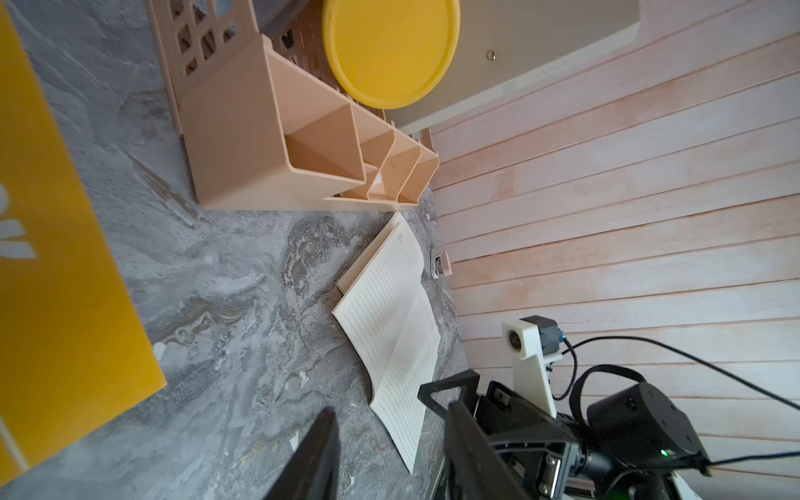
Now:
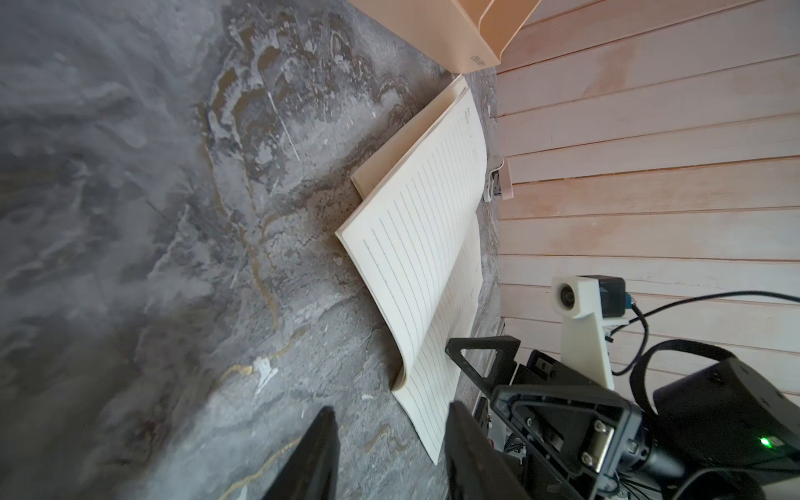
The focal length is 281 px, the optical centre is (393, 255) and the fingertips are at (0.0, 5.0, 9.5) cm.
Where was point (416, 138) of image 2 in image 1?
[370, 257]
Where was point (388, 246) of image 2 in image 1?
[357, 316]
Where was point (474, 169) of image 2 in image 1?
[410, 265]
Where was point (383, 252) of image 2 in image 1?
[355, 320]
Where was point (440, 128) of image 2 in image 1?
[384, 248]
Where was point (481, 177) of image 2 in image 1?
[417, 268]
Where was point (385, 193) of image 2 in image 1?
[354, 289]
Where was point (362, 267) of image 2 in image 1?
[345, 329]
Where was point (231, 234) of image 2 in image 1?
[291, 317]
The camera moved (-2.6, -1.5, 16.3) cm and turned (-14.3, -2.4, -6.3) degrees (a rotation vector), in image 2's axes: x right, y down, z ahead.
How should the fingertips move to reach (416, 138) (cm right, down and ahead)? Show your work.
In image 1: (370, 257)
Lens distortion: small, but non-square pixels can throw off triangulation
Depth by eye ≈ 20.1 cm
Right of the camera ≈ 1.7 cm
Down from the camera ≈ -7.9 cm
From the fingertips = (right, down, depth) - fingertips = (1.7, -7.9, 20.1) - (0.0, 5.0, 9.5) = (1.7, -12.9, 10.6) cm
Is that point where the fingertips would close? no
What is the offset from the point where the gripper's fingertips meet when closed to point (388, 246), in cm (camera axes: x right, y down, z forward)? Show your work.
In image 1: (357, 316)
Lens distortion: small
Corrected for the turn = (357, 316) rotated by (14.3, 2.4, 6.3) degrees = (367, 241)
Shift in x = 367 - 388 = -21 px
Pixels from centre = 367 - 393 = -26 px
Depth = (focal length · move right - pixels from centre · move ahead) / shift = (281 · (-2.6) - (-26) · 16.3) / (-21) = (-730.6 - (-423.8)) / (-21) = -306.8 / (-21) = 14.6 cm
Right of the camera = (x - centre x) · depth / focal length = (388 - 393) · 14.6 / 281 = -0.3 cm
Down from the camera = (y - centre y) · depth / focal length = (246 - 255) · 14.6 / 281 = -0.5 cm
From the fingertips = (right, down, depth) - fingertips = (-0.3, -0.5, 14.6) - (0.0, 5.0, 9.5) = (-0.3, -5.5, 5.1) cm
Is that point where the fingertips would close? no
